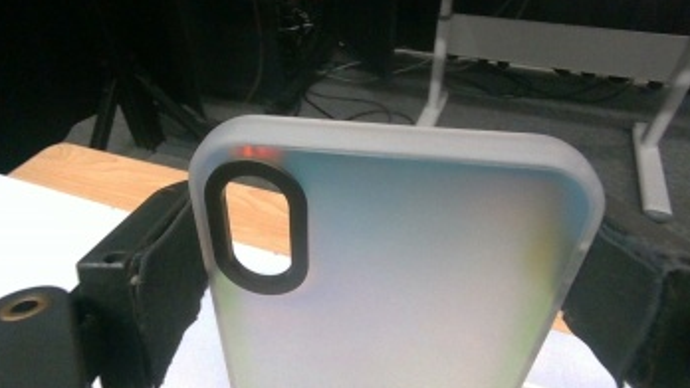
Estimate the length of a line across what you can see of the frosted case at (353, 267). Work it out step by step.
Physical span ≈ 6.8 cm
Edge pixels: (205, 267), (579, 267)
Apparent span = 579 - 205 = 374 px
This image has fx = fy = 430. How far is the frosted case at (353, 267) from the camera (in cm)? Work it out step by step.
Depth = focal length * physical span / apparent span = 430 * 6.8 / 374 = 7.8 cm
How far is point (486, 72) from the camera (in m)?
1.943
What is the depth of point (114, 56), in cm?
135.3
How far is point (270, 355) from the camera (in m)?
0.092
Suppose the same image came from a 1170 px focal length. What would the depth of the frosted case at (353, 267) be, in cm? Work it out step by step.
Depth = focal length * physical span / apparent span = 1170 * 6.8 / 374 = 21.3 cm
